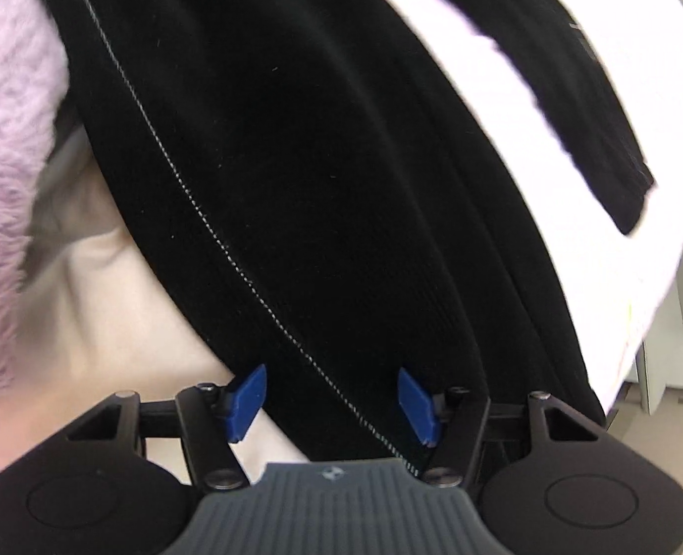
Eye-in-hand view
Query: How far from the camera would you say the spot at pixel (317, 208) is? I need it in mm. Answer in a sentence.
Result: Its depth is about 158 millimeters.
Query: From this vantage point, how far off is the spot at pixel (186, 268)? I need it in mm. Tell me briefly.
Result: About 145 millimeters from the camera.
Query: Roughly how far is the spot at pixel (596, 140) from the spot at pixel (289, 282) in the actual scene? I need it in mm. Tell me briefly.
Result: 309 millimeters or so.
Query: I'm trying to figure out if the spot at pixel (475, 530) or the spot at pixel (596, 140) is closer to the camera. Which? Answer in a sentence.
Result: That's the spot at pixel (475, 530).
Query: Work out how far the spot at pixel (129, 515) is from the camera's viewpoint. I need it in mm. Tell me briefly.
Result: 42 millimeters.
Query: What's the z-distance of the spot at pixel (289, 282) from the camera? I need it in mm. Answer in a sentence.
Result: It's about 159 millimeters away.
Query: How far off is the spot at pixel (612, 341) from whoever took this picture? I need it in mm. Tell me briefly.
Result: 248 millimeters, roughly.
